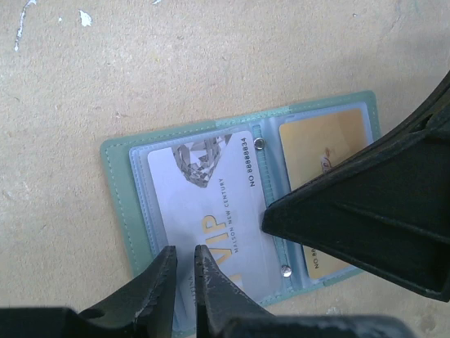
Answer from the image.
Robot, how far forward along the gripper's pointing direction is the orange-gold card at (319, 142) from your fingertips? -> 6.1 centimeters
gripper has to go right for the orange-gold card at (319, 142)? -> yes
